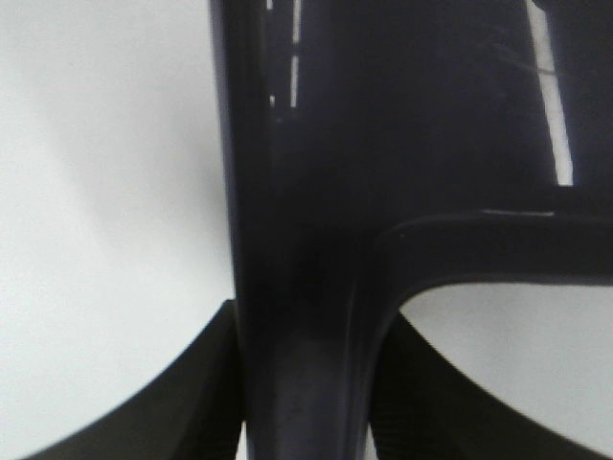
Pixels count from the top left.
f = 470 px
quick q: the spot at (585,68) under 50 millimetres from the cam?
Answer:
No.
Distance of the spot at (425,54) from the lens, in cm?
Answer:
Around 10.3 centimetres.
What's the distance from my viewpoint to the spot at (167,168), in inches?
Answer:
Around 5.2 inches.
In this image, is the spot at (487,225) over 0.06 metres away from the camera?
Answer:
Yes.
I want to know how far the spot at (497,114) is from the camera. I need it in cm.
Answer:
Around 10.7 centimetres.
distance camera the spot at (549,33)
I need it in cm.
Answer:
Around 9.8 centimetres.
